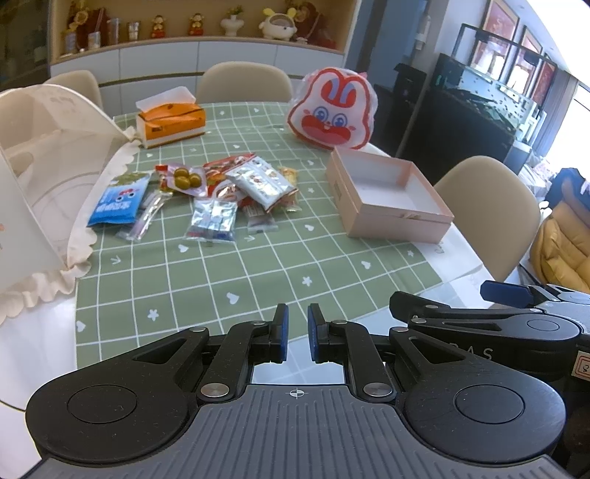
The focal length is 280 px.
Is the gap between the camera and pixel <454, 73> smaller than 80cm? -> nope
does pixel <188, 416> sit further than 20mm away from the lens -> yep
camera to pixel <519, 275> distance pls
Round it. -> about 173cm
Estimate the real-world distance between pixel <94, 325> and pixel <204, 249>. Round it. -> about 19cm
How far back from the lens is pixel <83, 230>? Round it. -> about 33cm
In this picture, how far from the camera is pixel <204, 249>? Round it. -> about 37cm
